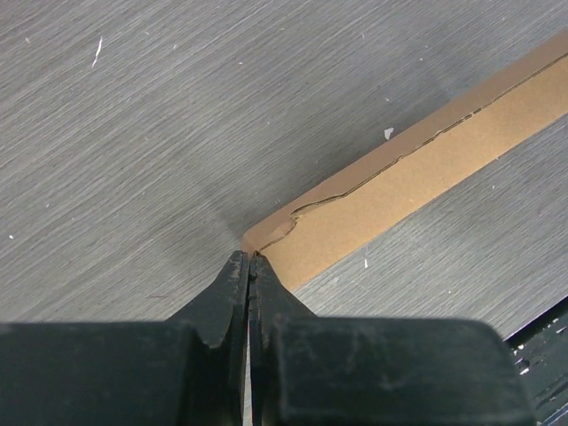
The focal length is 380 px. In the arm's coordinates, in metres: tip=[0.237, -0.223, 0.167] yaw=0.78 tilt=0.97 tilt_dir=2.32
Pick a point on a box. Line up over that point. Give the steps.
Box: at (428, 169)
Where the gripper would land: (241, 256)
Error right in the picture ≈ 0.081 m
Error up in the picture ≈ 0.039 m
Picture right, in the arm's axes = (cos(yaw), sin(yaw)) = (cos(0.78), sin(0.78)) = (0.711, 0.703)
Picture up, in the arm's axes = (-sin(yaw), cos(yaw)) = (-0.703, 0.711)
Move = error right · picture right + error up · picture up = 0.081 · (0.711, 0.703) + 0.039 · (-0.703, 0.711) = (0.030, 0.085) m
Target = tip + move = (0.237, -0.223) + (0.030, 0.085) = (0.267, -0.138) m
Length of the move = √(0.030² + 0.085²) = 0.090 m
Lined up to begin with (within 0.02 m)? 0.090 ≥ 0.02, so no
